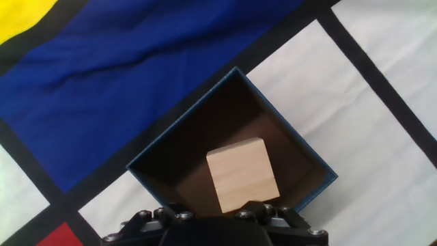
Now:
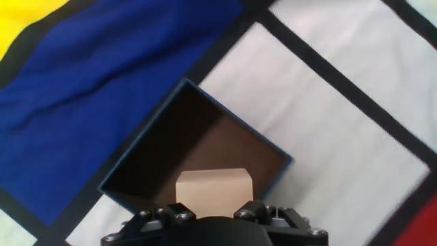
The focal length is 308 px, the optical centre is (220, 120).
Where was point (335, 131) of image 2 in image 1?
[425, 221]
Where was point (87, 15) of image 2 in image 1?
out of view
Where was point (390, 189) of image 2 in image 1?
out of view
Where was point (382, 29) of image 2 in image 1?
out of view
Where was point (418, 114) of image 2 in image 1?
out of view
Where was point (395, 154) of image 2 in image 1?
out of view
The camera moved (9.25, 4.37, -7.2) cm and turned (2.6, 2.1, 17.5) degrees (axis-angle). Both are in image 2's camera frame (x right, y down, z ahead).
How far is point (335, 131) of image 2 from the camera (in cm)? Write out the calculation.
Same point in image 1: (425, 221)
Lens distortion: small
Corrected for the turn = (425, 221) rotated by (-2.6, -2.1, -17.5) degrees = (434, 170)
Parallax in x = 434 - 335 = 99 px
Pixels from centre = 434 - 220 = 214 px
Depth = (focal length × move right - pixels from centre × move ahead) / parallax = (308 × 9.25 - 214 × (-7.2)) / 99 = (2849 - (-1540.8)) / 99 = 4389.8 / 99 = 44.3 cm
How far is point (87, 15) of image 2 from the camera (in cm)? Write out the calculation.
Same point in image 1: out of view, so can't triangulate
Depth ≈ 43.4 cm
